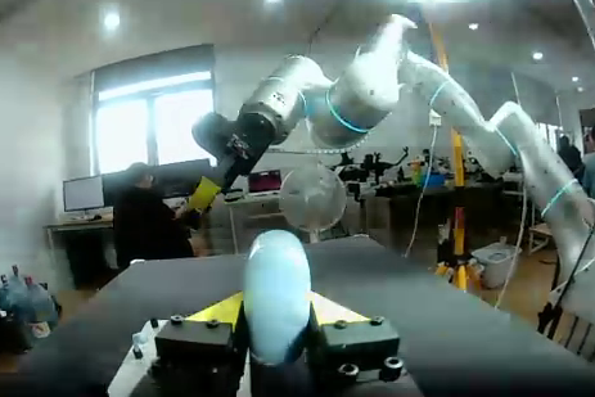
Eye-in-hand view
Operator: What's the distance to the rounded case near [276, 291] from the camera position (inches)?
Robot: Roughly 3.7 inches from the viewpoint.
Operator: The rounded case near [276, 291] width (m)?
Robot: My estimate is 0.025 meters.
